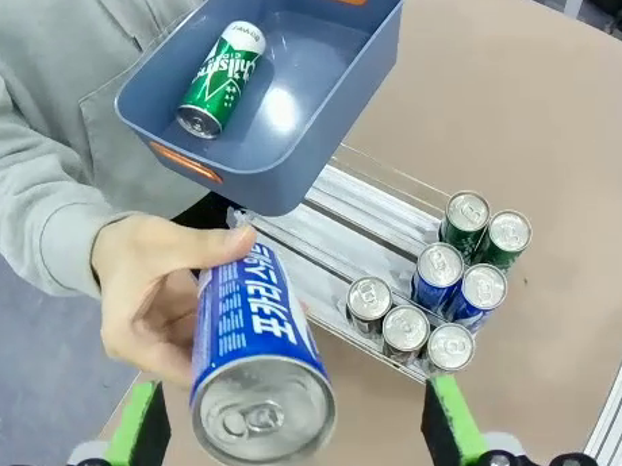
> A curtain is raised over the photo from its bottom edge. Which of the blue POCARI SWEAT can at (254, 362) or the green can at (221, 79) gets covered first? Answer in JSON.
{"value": "the blue POCARI SWEAT can"}
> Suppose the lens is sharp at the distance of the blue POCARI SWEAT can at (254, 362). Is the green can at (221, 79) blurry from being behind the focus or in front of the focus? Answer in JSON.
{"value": "behind the focus"}
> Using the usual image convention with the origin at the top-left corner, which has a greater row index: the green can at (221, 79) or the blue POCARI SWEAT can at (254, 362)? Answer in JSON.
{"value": "the blue POCARI SWEAT can"}
